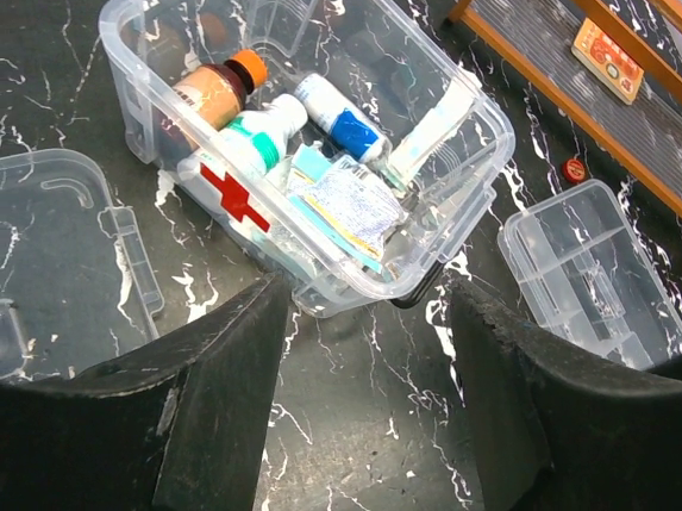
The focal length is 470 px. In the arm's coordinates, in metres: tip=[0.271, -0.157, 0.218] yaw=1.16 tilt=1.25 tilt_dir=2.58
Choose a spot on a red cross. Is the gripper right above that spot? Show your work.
Red cross: at (233, 201)
Going straight down, the gripper lands at: (251, 347)
Error right in the image ≈ -0.028 m
Error up in the image ≈ 0.083 m
Image right, in the arm's axes = (cos(yaw), sin(yaw)) = (cos(1.16), sin(1.16)) = (0.399, 0.917)
Image up, in the arm's axes = (-sin(yaw), cos(yaw)) = (-0.917, 0.399)
Move = error right × image right + error up × image up = -0.028 × (0.399, 0.917) + 0.083 × (-0.917, 0.399) = (-0.087, 0.007) m
Goal = tip + move = (0.271, -0.157) + (-0.087, 0.007) = (0.184, -0.150) m
Length of the move = √((-0.087)² + 0.007²) = 0.087 m
Lined up (within 0.02 m)? 0.087 ≥ 0.02, so no
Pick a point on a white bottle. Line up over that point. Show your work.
White bottle: at (255, 141)
Going straight down, the gripper lands at: (251, 347)
Error right in the image ≈ -0.019 m
Error up in the image ≈ 0.134 m
Image right, in the arm's axes = (cos(yaw), sin(yaw)) = (cos(1.16), sin(1.16)) = (0.399, 0.917)
Image up, in the arm's axes = (-sin(yaw), cos(yaw)) = (-0.917, 0.399)
Move = error right × image right + error up × image up = -0.019 × (0.399, 0.917) + 0.134 × (-0.917, 0.399) = (-0.130, 0.036) m
Goal = tip + move = (0.271, -0.157) + (-0.130, 0.036) = (0.141, -0.121) m
Length of the move = √((-0.130)² + 0.036²) = 0.135 m
Lined up before moving (within 0.02 m)? 0.135 ≥ 0.02, so no
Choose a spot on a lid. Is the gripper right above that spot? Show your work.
Lid: at (80, 297)
Going straight down, the gripper lands at: (251, 347)
Error right in the image ≈ -0.110 m
Error up in the image ≈ 0.025 m
Image right, in the arm's axes = (cos(yaw), sin(yaw)) = (cos(1.16), sin(1.16)) = (0.399, 0.917)
Image up, in the arm's axes = (-sin(yaw), cos(yaw)) = (-0.917, 0.399)
Move = error right × image right + error up × image up = -0.110 × (0.399, 0.917) + 0.025 × (-0.917, 0.399) = (-0.067, -0.091) m
Goal = tip + move = (0.271, -0.157) + (-0.067, -0.091) = (0.204, -0.248) m
Length of the move = √((-0.067)² + (-0.091)²) = 0.113 m
Lined up (within 0.02 m)? 0.113 ≥ 0.02, so no
